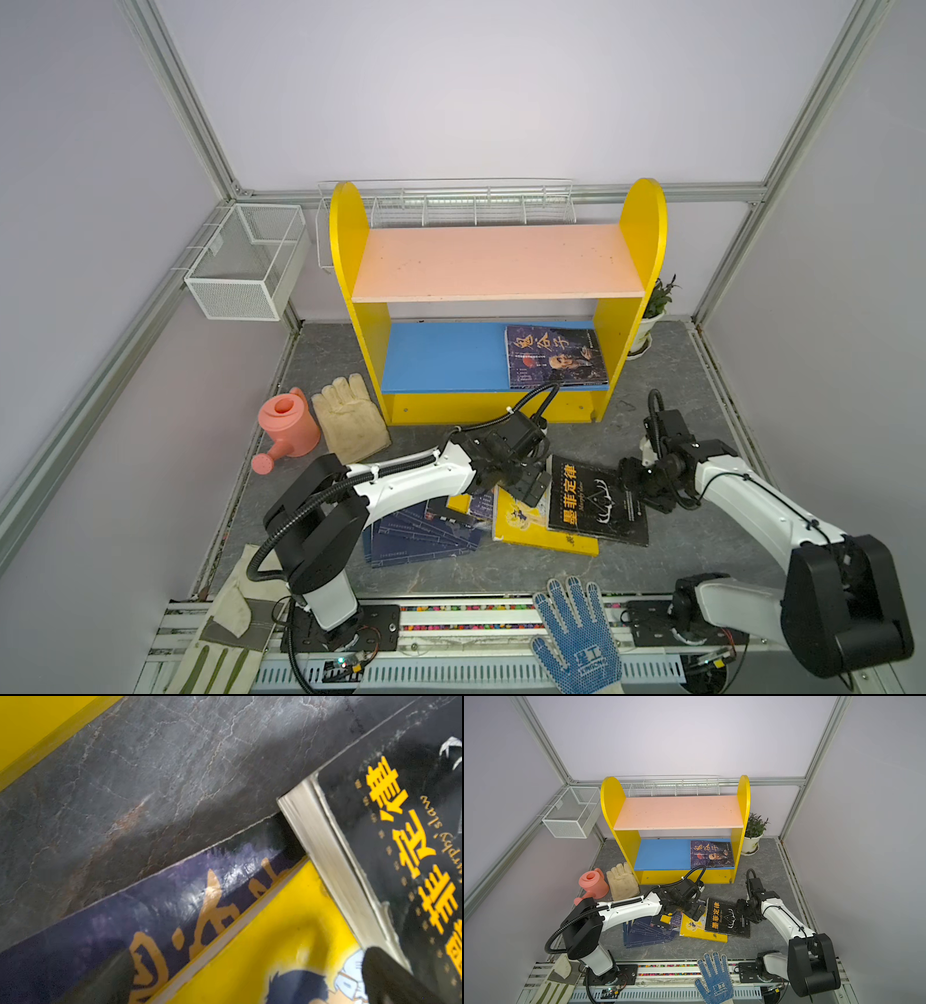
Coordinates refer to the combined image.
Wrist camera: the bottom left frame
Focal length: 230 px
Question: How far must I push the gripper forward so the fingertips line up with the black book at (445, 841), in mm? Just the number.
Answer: 48

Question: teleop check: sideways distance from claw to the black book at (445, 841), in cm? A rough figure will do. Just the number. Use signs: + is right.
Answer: 11

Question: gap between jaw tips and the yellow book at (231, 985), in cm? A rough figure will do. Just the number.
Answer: 1

